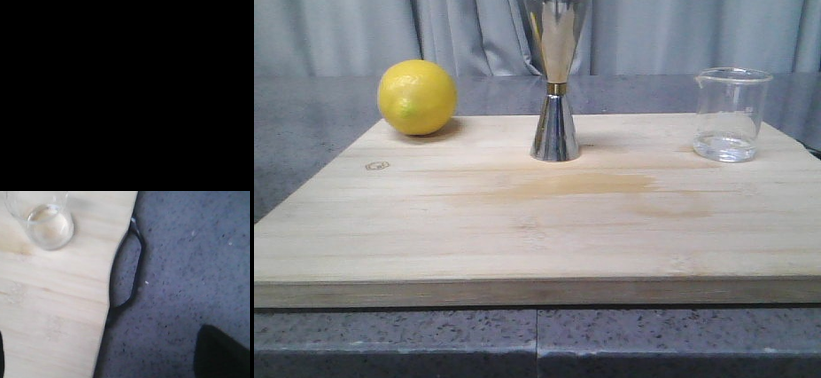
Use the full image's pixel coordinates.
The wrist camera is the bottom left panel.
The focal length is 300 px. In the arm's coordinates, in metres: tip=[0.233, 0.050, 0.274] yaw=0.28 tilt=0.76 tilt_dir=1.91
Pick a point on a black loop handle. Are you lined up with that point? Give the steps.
Black loop handle: pixel (128, 269)
Spot straight below the gripper: (113, 373)
Error right in the picture ≈ 0.018 m
Error up in the picture ≈ 0.096 m
Picture right, in the arm's axes = (cos(yaw), sin(yaw)) = (cos(0.28), sin(0.28)) = (0.961, 0.276)
Picture up, in the arm's axes = (-sin(yaw), cos(yaw)) = (-0.276, 0.961)
Move = error right × picture right + error up × picture up = 0.018 × (0.961, 0.276) + 0.096 × (-0.276, 0.961) = (-0.009, 0.097) m
Goal = tip + move = (0.233, 0.050) + (-0.009, 0.097) = (0.224, 0.147) m
Length of the move = √((-0.009)² + 0.097²) = 0.097 m
Lined up (within 0.02 m)? 0.097 ≥ 0.02, so no
